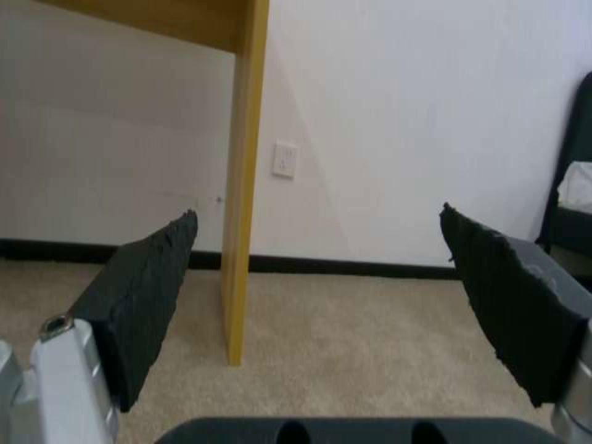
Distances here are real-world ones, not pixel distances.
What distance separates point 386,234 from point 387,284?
0.531 ft

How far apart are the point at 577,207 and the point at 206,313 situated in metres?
1.707

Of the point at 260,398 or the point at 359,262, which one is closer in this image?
the point at 260,398

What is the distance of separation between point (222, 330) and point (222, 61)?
0.651m

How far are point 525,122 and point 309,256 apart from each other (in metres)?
1.117

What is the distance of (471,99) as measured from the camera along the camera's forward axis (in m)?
1.277

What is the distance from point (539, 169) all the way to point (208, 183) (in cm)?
155.3

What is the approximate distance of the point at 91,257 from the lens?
982 mm

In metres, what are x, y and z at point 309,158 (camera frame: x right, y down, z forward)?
(0.048, -0.185, 1.140)

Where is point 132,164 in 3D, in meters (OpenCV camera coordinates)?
(-0.535, -0.145, 0.979)

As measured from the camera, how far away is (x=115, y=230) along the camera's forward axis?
99.7cm

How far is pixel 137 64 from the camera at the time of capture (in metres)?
0.936

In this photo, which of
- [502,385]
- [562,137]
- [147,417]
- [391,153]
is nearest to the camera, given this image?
[147,417]

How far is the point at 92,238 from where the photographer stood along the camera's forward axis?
983 mm

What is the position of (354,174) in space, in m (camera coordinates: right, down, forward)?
(0.230, -0.145, 1.199)

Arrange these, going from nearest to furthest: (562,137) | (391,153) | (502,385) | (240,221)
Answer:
(240,221) → (502,385) → (391,153) → (562,137)

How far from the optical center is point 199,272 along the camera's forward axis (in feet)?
3.511

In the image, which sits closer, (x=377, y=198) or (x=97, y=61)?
(x=97, y=61)

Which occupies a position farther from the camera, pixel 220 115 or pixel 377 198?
pixel 377 198

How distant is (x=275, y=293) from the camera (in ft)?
3.388

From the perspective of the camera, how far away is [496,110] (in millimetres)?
1324

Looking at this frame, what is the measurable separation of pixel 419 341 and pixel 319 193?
53.0 centimetres

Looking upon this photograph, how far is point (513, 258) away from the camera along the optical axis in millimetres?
90
